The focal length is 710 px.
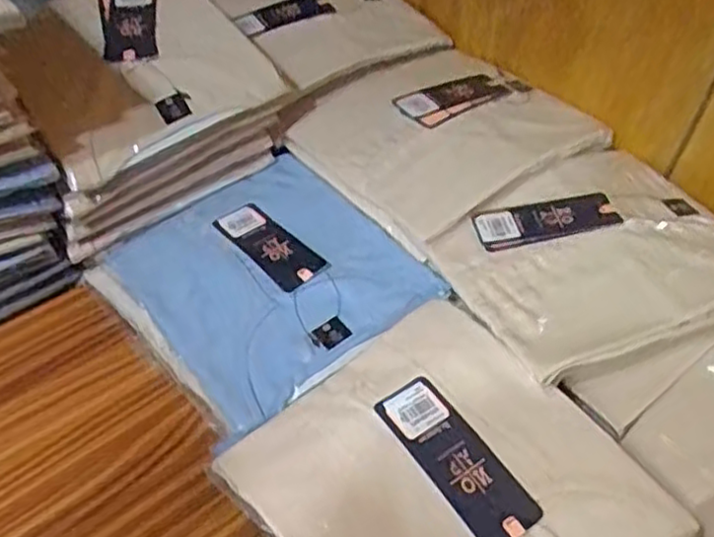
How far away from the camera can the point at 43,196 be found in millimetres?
583

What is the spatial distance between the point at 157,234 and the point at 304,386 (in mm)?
227

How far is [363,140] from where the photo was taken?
2.171ft

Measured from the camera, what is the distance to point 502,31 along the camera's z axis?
2.576 feet

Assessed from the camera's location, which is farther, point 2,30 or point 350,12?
point 350,12

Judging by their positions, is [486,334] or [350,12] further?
[350,12]

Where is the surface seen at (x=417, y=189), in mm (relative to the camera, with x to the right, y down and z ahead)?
(53, -69, 621)

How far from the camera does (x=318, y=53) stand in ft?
2.498

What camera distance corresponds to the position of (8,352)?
61.6 centimetres

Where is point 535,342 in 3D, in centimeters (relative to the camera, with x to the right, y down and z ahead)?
(13.0, 5.4, 51.8)

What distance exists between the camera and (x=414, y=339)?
1.709ft

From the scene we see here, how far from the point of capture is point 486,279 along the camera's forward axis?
562 millimetres

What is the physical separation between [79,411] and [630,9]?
1.933 feet

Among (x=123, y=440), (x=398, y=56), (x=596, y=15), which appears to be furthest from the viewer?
(x=398, y=56)

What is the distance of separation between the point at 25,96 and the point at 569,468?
0.473 metres

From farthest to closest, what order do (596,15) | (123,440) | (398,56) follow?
(398,56) > (596,15) > (123,440)

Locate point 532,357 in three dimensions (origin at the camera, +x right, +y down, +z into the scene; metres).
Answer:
(0.125, 0.064, 0.508)

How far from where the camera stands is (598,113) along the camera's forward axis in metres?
0.710

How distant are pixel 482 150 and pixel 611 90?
0.494 feet

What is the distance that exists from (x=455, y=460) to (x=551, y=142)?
33.4 cm

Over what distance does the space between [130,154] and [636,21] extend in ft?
1.498

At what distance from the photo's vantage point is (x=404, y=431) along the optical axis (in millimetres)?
469

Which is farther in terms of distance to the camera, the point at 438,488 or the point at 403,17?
the point at 403,17
